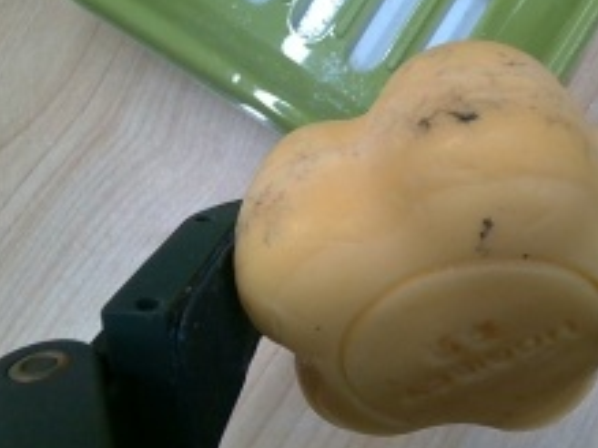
> What's the distance to point (410, 329) from the camera position?
6.4 cm
> Find the yellow soap. Give the pixel, then the depth in centimeters.
(465, 239), 5.8 cm
> camera-to-point (94, 271) minus camera-to-point (318, 230)?
12.3 cm
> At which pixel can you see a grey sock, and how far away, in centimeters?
Not in this picture
